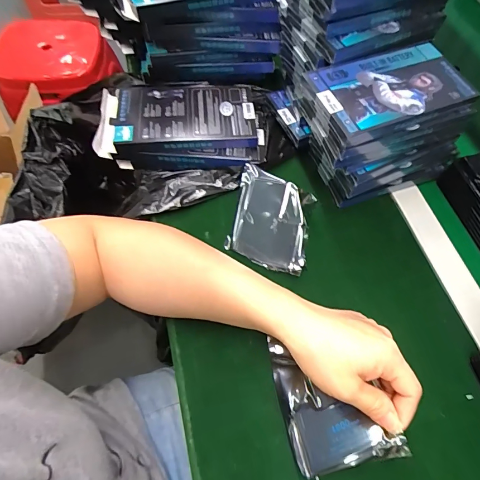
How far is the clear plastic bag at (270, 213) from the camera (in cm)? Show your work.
Endpoints: (281, 178), (259, 266)
Real size ≈ 10.3 cm
Size in the image = √((281 − 259)² + (266 − 178)²) = 91 px
Focal length ≈ 340 px
Distance = focal length × real size ÷ size in the image = 340 × 10.3 ÷ 91 = 38.5 cm
